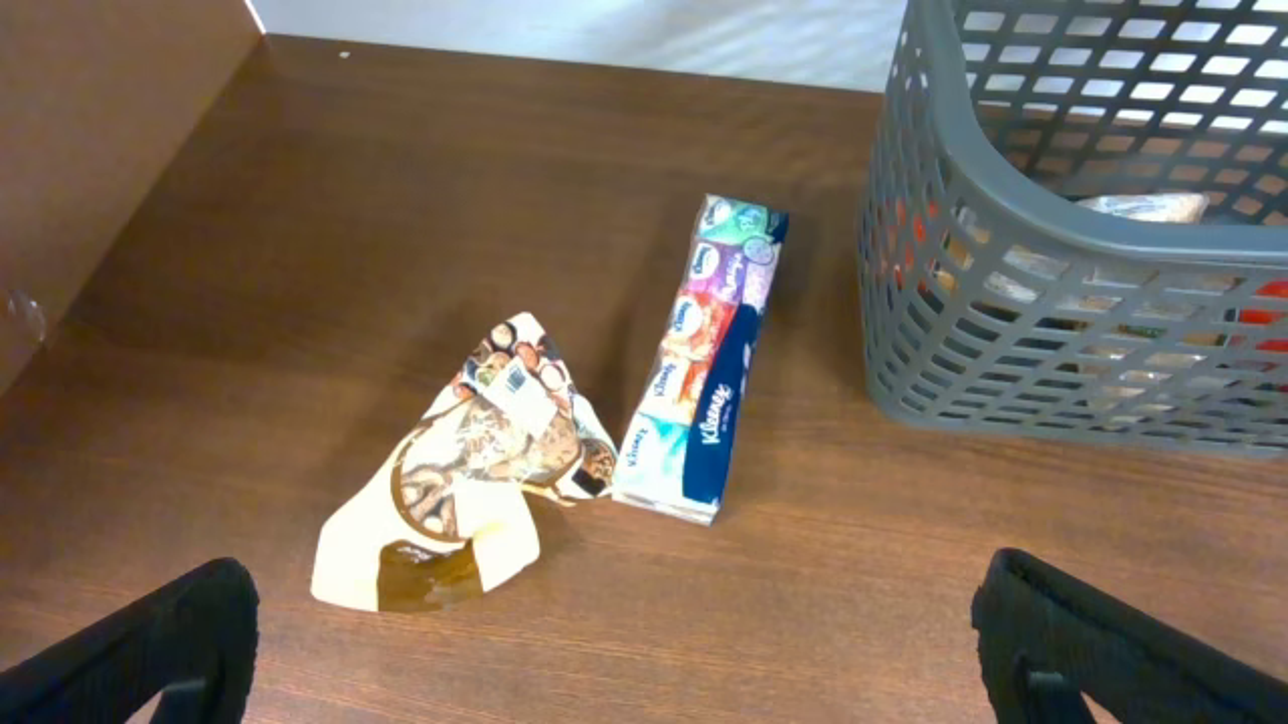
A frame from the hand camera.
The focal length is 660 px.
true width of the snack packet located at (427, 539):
117 millimetres
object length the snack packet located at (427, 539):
193 millimetres
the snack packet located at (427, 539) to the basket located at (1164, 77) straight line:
620 millimetres
